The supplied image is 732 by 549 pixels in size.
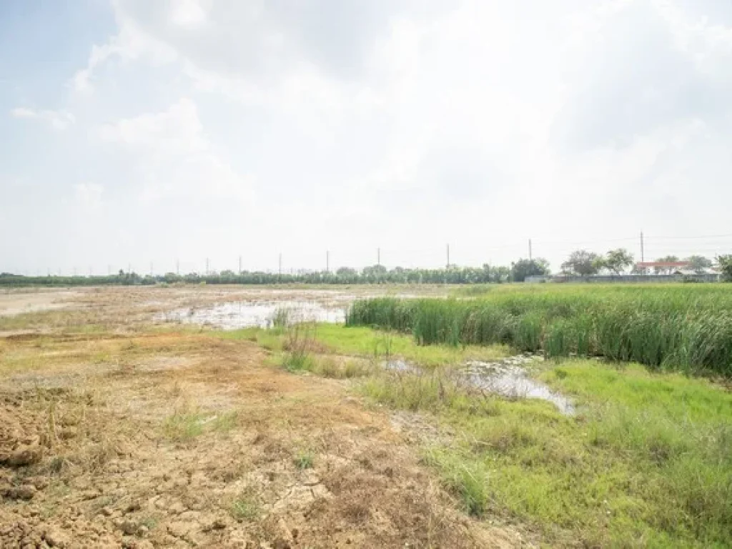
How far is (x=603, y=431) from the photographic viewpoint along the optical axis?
18.1 feet

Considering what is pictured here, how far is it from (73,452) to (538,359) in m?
11.1

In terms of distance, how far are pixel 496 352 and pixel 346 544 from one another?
32.5 feet

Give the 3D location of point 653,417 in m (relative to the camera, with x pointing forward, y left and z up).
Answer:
(5.80, -4.39, -2.18)

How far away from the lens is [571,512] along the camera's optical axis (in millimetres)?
3787

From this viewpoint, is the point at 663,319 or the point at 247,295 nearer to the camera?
the point at 663,319

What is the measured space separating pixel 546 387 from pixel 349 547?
7.06m

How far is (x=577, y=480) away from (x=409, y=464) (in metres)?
1.92

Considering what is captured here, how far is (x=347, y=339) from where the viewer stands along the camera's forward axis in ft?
48.2

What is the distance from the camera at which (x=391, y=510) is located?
3.59m

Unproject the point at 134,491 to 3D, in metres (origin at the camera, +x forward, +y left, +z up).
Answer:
(3.99, 2.43, -2.28)

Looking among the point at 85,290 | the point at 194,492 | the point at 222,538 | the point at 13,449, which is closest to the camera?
the point at 222,538

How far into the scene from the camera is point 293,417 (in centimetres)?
600

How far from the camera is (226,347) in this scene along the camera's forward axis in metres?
12.5

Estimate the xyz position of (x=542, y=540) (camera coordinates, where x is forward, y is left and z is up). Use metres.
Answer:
(3.45, -1.61, -2.42)

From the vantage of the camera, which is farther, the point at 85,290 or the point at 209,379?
the point at 85,290

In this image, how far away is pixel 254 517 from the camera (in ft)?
11.8

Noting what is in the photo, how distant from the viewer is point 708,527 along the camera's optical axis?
350 centimetres

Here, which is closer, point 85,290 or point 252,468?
point 252,468

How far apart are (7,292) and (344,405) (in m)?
68.2

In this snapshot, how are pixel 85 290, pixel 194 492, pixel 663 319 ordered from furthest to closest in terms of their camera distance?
pixel 85 290
pixel 663 319
pixel 194 492

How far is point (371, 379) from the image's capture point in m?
8.55

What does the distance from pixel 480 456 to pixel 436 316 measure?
31.1 feet
